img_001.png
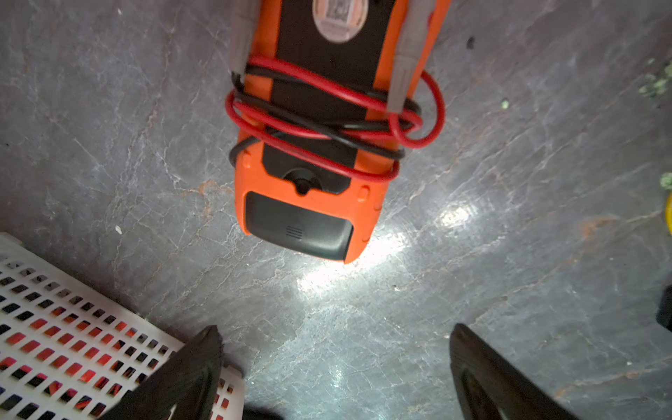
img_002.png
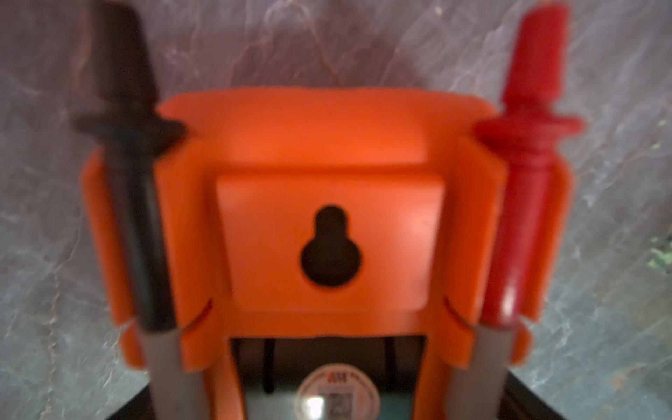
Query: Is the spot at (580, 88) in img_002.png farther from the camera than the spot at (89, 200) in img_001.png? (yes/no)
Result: No
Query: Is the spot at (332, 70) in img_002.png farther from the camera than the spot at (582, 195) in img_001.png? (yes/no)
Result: No
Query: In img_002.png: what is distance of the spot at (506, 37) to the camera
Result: About 0.070 m
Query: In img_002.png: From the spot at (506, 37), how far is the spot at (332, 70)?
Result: About 0.053 m
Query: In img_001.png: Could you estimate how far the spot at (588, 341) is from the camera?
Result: About 0.185 m
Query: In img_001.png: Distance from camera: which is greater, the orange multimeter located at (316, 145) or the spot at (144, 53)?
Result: The spot at (144, 53)
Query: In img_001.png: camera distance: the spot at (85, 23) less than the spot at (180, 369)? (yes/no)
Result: No
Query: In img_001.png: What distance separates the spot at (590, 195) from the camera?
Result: About 0.141 m
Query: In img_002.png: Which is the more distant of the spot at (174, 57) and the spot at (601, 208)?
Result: The spot at (601, 208)
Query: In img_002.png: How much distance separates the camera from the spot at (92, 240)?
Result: About 0.080 m
